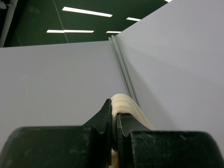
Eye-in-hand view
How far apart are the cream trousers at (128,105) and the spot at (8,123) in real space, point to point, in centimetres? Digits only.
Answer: 37.1
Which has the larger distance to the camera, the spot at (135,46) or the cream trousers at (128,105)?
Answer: spot at (135,46)
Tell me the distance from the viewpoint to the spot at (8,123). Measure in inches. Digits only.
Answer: 13.5
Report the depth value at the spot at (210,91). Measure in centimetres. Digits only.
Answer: 45.2
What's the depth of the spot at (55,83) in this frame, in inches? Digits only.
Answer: 17.4
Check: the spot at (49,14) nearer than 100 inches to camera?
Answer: yes
